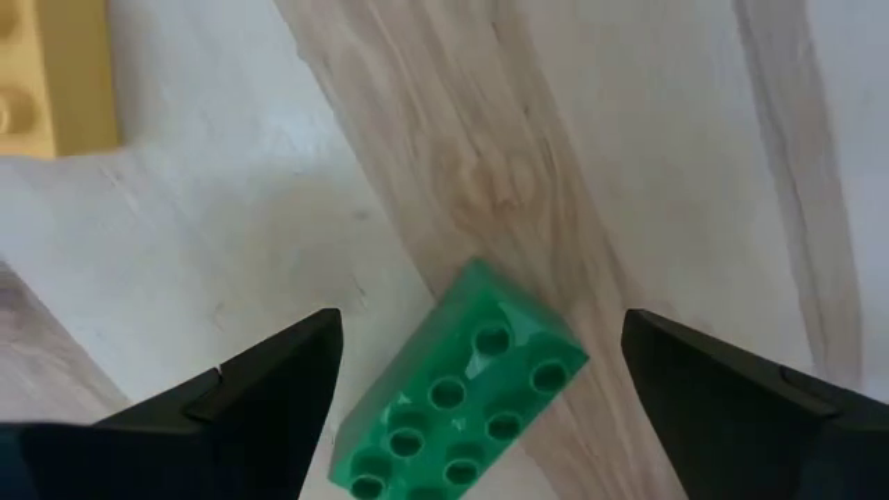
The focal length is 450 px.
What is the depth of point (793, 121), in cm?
10.8
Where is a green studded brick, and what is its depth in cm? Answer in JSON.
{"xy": [492, 356], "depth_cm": 9.6}
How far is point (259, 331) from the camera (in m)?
0.116
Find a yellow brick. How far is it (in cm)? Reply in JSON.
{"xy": [57, 88], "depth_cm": 8.2}
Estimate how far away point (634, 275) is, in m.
0.118
